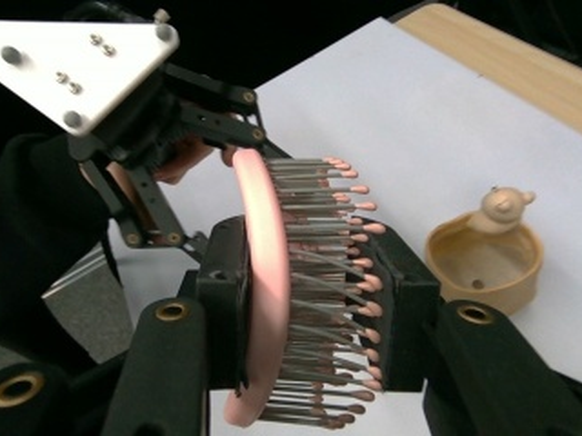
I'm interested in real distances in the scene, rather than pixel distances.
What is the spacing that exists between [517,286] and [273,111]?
1.244 feet

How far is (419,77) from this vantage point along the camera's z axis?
0.524 m

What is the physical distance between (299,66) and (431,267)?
0.409m

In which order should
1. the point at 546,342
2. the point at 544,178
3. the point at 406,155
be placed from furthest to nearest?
the point at 406,155, the point at 544,178, the point at 546,342

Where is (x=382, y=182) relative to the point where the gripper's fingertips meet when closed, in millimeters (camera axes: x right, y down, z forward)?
(100, -46, 332)

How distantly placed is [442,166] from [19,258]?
41.0 centimetres

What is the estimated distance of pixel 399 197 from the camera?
429mm

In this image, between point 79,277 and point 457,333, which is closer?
point 457,333

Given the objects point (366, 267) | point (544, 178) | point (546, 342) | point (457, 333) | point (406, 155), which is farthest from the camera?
point (406, 155)

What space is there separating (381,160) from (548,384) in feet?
1.386

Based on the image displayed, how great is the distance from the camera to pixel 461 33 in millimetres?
586

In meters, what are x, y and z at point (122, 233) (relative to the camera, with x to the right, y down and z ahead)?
(-0.091, 0.008, 0.207)

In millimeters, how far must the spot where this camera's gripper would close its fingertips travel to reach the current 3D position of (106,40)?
127

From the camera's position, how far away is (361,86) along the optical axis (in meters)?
0.541

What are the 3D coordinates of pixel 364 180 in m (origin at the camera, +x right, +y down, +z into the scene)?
(0.082, -0.042, 0.453)

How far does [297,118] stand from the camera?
1.754 ft

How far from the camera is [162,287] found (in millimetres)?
435

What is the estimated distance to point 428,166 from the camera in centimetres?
44.3

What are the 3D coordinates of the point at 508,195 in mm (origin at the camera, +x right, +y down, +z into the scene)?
(151, -16, 287)

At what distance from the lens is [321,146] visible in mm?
497

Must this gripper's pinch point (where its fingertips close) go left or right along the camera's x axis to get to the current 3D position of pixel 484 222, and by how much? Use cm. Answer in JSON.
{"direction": "right", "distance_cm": 14.3}

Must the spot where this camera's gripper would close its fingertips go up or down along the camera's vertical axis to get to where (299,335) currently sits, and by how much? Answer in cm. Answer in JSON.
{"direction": "down", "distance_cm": 2.0}

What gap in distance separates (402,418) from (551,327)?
13.9 centimetres

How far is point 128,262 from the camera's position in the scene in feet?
1.525

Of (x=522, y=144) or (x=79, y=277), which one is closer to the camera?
(x=522, y=144)

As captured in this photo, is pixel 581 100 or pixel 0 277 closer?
pixel 0 277

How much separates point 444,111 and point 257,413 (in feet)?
1.539
